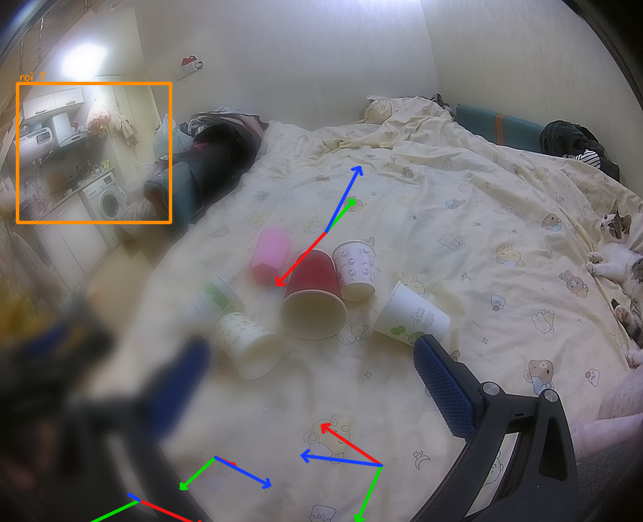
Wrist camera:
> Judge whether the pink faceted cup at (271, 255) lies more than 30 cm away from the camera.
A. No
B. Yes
B
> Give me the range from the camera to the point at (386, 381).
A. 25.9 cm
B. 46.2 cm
A
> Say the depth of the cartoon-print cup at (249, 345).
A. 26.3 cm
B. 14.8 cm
A
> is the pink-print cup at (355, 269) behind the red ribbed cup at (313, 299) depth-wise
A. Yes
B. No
A
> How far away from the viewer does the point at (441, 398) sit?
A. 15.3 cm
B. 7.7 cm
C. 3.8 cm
B
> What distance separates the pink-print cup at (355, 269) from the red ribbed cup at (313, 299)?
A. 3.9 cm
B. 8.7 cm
B
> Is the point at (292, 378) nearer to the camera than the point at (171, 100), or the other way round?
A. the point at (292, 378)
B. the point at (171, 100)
A
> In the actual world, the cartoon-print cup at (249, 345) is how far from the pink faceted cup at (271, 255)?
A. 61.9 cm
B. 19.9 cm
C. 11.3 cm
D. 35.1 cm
B
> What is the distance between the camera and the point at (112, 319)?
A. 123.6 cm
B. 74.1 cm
A
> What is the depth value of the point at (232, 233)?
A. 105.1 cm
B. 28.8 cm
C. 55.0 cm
C
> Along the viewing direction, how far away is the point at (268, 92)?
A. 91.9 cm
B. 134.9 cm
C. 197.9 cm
B
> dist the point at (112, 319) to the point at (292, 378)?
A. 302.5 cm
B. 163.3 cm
B
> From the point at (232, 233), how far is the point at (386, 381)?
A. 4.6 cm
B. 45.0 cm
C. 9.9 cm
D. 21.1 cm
B
